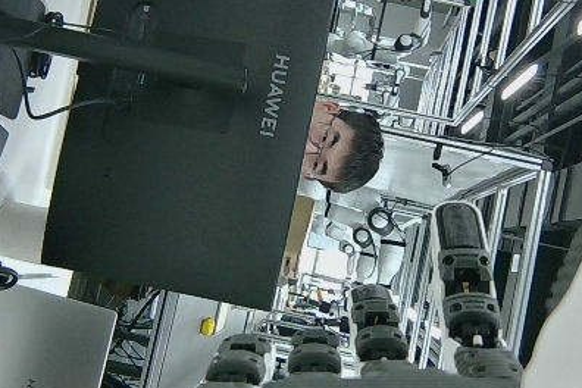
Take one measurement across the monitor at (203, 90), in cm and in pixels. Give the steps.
True size ≈ 30.7 cm
Opposite edges: (79, 66), (310, 112)
Apparent size = √((310 − 79)² + (112 − 66)²) = 236 px
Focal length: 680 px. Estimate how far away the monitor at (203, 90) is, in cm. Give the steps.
Depth = focal length × true size / apparent size = 680 × 30.7 / 236 = 88.5 cm
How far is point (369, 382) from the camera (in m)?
0.117
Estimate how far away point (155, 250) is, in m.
0.840
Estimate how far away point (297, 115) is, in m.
0.835
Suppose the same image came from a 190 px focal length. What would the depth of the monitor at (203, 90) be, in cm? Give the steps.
Depth = focal length × true size / apparent size = 190 × 30.7 / 236 = 24.7 cm
